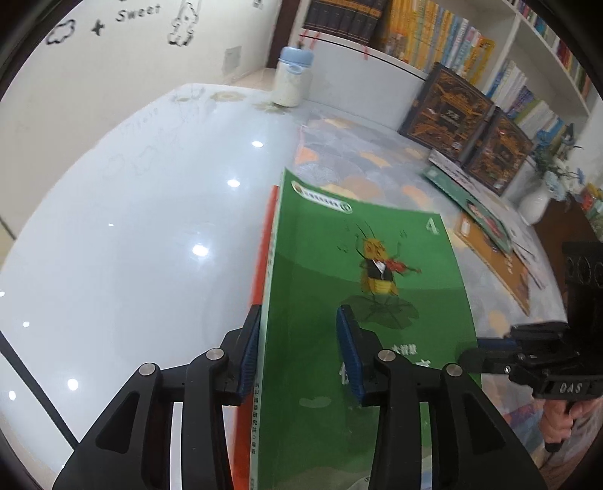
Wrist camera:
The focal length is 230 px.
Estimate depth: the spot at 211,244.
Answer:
From the look of it, the spot at 211,244 is 19.5 centimetres from the camera.
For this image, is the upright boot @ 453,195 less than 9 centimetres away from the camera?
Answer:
I can't find the upright boot in this picture.
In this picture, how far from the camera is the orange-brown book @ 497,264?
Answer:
The orange-brown book @ 497,264 sits 28.7 centimetres from the camera.
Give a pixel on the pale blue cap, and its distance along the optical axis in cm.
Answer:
297,57, 33.5 centimetres
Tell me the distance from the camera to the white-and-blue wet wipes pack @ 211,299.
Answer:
I can't find the white-and-blue wet wipes pack in this picture.
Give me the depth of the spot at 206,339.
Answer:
The depth at the spot at 206,339 is 14.8 centimetres.
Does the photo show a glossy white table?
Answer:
Yes.
